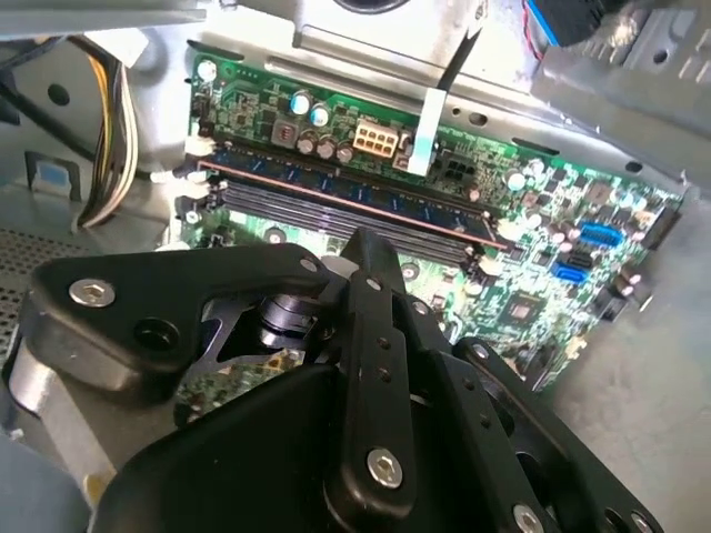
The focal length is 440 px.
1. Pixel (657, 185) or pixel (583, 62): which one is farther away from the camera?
Pixel (657, 185).
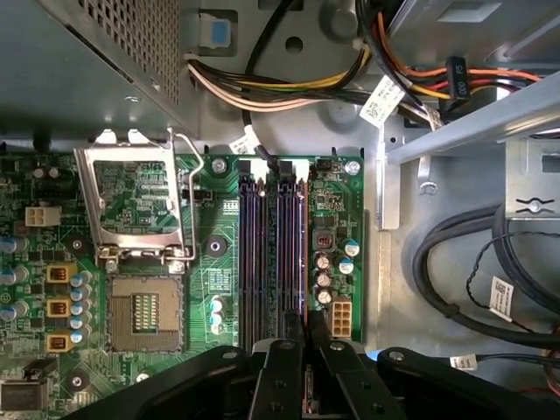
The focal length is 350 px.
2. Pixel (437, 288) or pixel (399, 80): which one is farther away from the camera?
Pixel (437, 288).
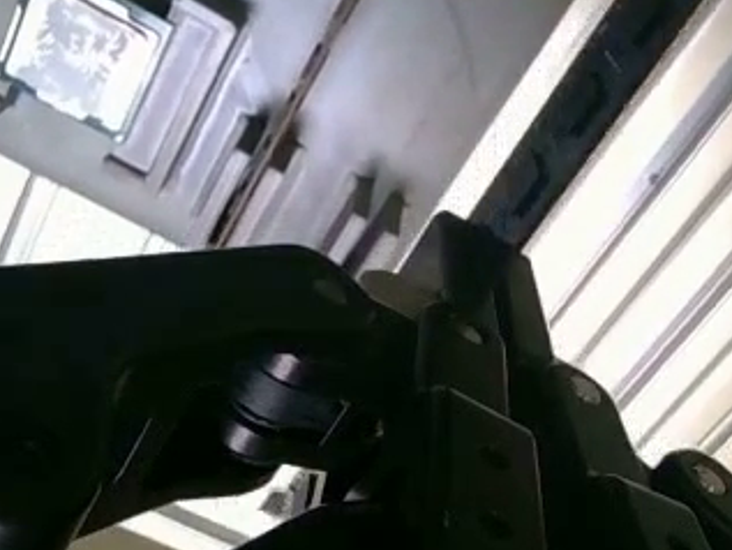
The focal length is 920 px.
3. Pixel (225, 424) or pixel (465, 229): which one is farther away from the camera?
Pixel (465, 229).
